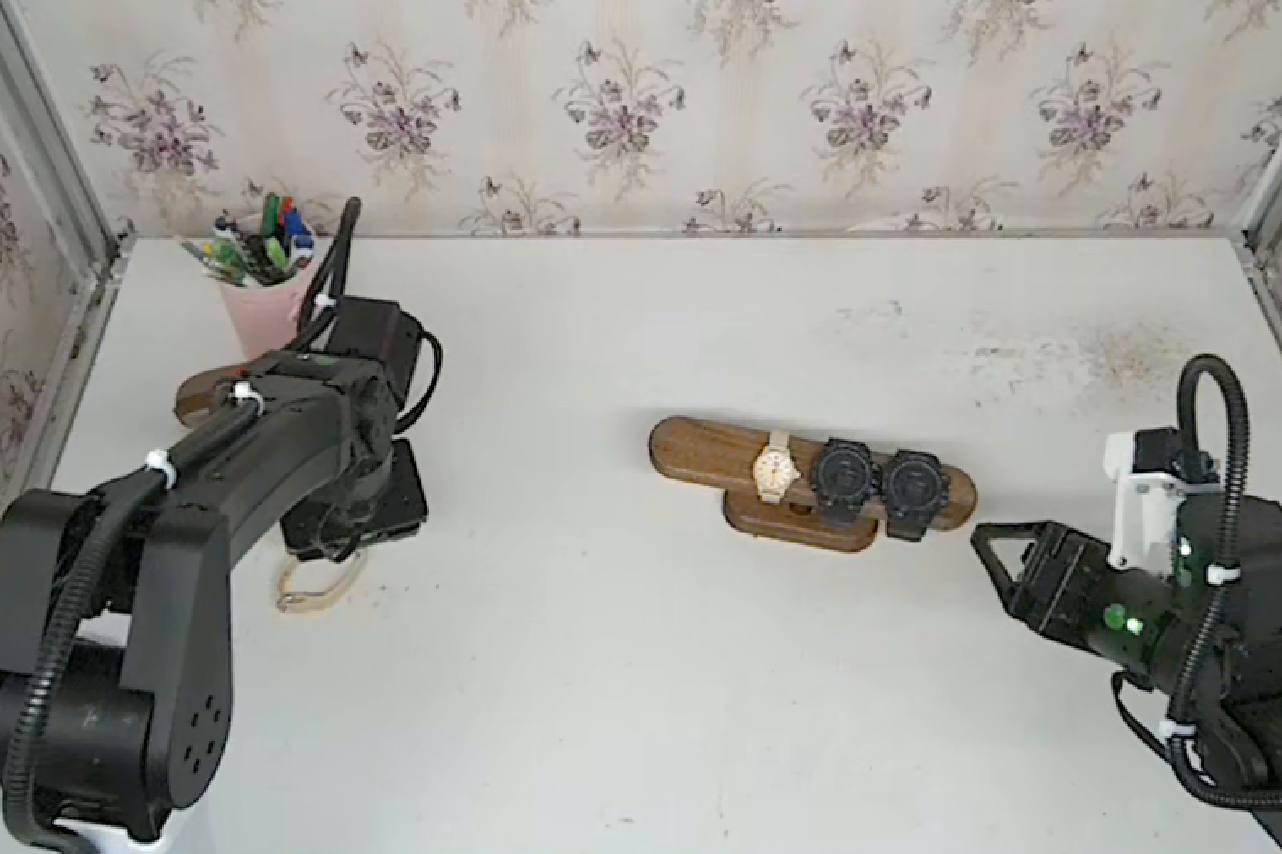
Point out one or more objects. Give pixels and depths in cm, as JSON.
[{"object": "pens in cup", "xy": [267, 254], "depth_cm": 103.4}]
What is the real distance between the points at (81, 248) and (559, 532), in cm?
57.7
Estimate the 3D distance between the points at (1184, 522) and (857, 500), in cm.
30.1
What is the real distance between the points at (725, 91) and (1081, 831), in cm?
68.0
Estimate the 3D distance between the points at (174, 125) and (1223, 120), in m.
0.986
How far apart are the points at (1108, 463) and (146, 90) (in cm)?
88.0
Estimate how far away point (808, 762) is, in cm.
90.0
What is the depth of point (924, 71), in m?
1.127
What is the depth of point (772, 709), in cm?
91.2
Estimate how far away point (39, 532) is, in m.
0.515
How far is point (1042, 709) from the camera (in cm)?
91.2
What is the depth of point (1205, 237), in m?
1.248
